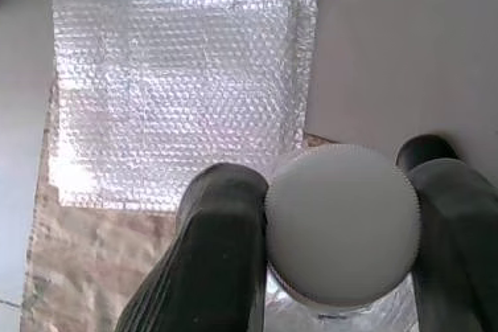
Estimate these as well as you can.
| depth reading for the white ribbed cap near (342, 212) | 8.6 cm |
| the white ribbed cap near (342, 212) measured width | 2.5 cm |
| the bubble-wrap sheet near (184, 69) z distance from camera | 63.7 cm |
